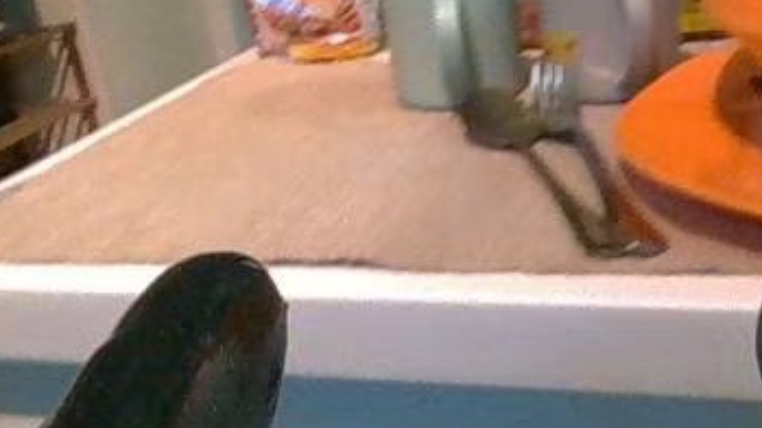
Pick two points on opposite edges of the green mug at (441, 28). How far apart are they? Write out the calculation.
Real size ≈ 7.2 cm
Opposite edges: (387, 31), (516, 24)
Size in pixels = sqrt((516 - 387)^2 + (31 - 24)^2) = 129 px
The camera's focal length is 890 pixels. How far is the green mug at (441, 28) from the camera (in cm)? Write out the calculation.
Depth = focal length * real size / size in pixels = 890 * 7.2 / 129 = 49.7 cm
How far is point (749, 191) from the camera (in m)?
0.337
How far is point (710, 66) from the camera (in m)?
0.451
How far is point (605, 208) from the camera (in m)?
0.345
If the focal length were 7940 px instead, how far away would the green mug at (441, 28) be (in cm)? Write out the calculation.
Depth = focal length * real size / size in pixels = 7940 * 7.2 / 129 = 443.2 cm
